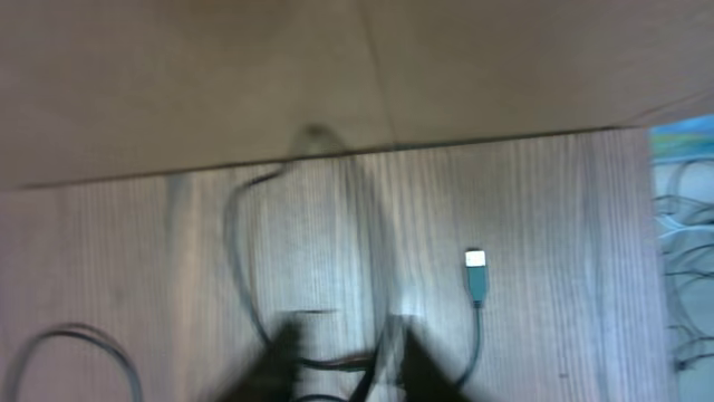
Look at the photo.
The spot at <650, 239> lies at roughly 11.1 inches from the camera.
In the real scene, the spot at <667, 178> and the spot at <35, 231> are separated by 23.1 inches, point to point.
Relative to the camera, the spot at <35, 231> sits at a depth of 14.6 inches.
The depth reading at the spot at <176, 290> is 13.6 inches.
